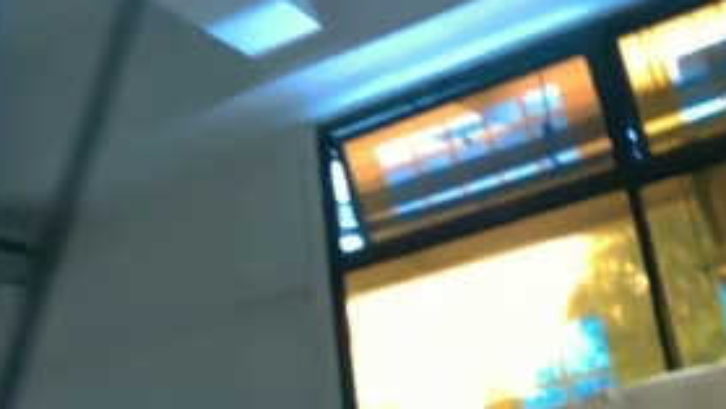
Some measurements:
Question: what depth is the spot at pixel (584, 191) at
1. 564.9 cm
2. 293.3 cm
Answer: 2

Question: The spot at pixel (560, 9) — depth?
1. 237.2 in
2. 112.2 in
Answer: 2

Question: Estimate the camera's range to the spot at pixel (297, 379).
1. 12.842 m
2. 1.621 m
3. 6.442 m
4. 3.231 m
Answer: 4

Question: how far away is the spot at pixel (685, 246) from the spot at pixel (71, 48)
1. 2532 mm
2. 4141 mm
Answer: 1

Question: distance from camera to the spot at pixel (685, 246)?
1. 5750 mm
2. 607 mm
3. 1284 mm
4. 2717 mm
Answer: 4

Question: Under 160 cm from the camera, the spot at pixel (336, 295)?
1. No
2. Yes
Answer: 1

